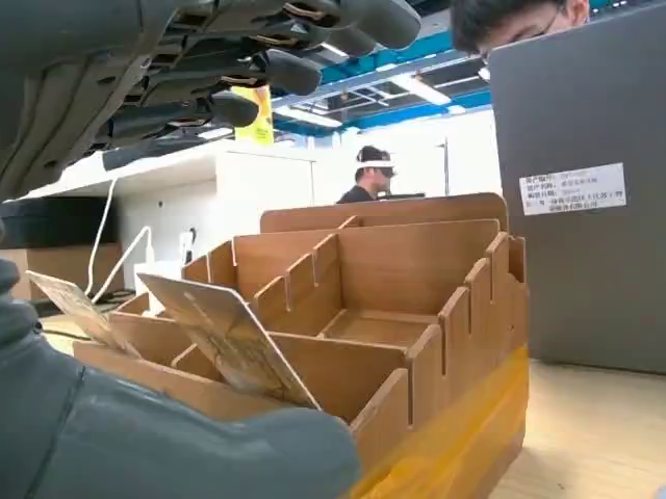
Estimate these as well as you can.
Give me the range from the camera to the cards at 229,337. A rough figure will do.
about 14 cm
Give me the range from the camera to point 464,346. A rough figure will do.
about 18 cm
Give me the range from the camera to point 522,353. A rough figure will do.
about 23 cm
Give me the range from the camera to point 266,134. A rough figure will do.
about 72 cm
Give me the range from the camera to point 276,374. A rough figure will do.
about 13 cm
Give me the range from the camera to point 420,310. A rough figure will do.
about 24 cm
